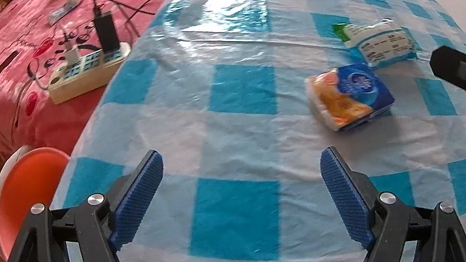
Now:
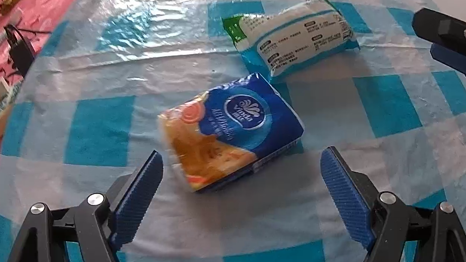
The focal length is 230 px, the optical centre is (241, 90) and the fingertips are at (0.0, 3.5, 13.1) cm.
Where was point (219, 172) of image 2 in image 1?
[353, 116]
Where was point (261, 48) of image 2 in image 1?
[362, 47]
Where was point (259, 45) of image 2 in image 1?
[361, 45]
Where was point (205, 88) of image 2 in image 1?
[327, 68]
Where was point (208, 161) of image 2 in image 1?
[344, 110]
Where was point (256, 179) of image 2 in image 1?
[367, 128]
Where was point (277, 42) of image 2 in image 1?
[373, 45]
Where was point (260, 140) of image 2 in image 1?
[373, 100]
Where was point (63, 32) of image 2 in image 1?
[181, 10]
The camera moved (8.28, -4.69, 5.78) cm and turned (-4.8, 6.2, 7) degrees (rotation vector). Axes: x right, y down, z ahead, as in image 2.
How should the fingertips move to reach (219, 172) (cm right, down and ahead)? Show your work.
Match in image 1: (353, 116)
Lens distortion: too large to triangulate
Estimated depth ~ 11.7 cm
Right of the camera ~ -1.1 cm
Down from the camera ~ 4.4 cm
From the fingertips = (right, down, depth) - fingertips = (-1.1, 4.4, 11.7) - (0.0, 3.5, 13.1) = (-1.1, 0.9, -1.4) cm
Would closing now pinch that exact spot? yes
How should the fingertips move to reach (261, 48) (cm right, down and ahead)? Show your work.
Match in image 1: (362, 47)
Lens distortion: too large to triangulate
Estimated depth ~ 16.6 cm
Right of the camera = (x - centre x) * depth / focal length = (261 - 241) * 16.6 / 230 = 1.4 cm
Down from the camera = (y - centre y) * depth / focal length = (48 - 90) * 16.6 / 230 = -3.0 cm
From the fingertips = (right, down, depth) - fingertips = (1.4, -3.0, 16.6) - (0.0, 3.5, 13.1) = (1.4, -6.5, 3.5) cm
Would closing now pinch that exact spot? no
